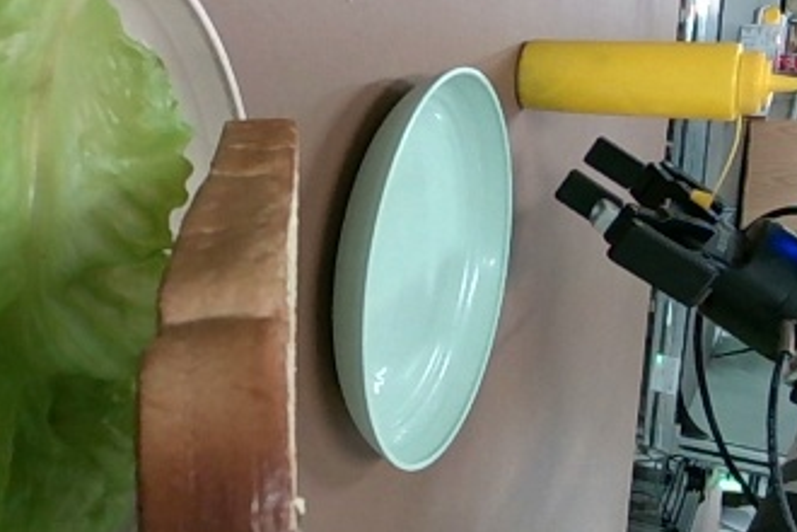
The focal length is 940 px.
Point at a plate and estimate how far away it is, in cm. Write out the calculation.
Location: (428, 209)
Edges: (393, 464), (448, 73)
Size in the image = sqrt((448 - 393)**2 + (464 - 73)**2) = 395 px
Physical size ~ 19.2 cm
Distance from the camera = focal length * physical size / size in the image = 940 * 19.2 / 395 = 45.7 cm
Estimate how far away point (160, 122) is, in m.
0.22
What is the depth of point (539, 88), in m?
0.62
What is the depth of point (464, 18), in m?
0.53
